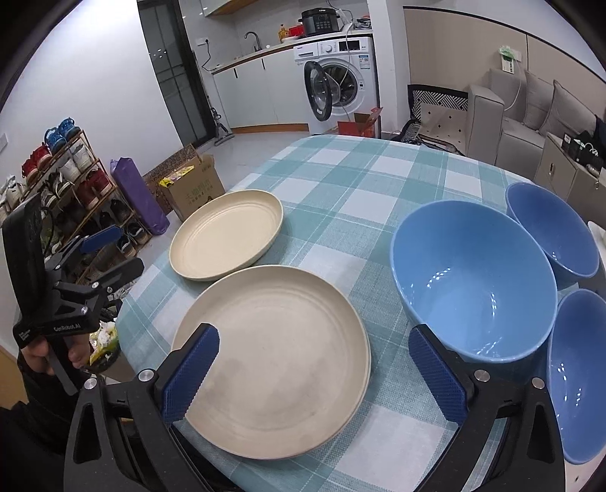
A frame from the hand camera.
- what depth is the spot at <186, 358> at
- ~7.7cm
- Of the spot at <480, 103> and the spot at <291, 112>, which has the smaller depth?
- The spot at <480, 103>
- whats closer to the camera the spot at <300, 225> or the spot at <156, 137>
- The spot at <300, 225>
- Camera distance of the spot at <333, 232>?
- ~32.5cm
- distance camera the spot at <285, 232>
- ~34.3cm
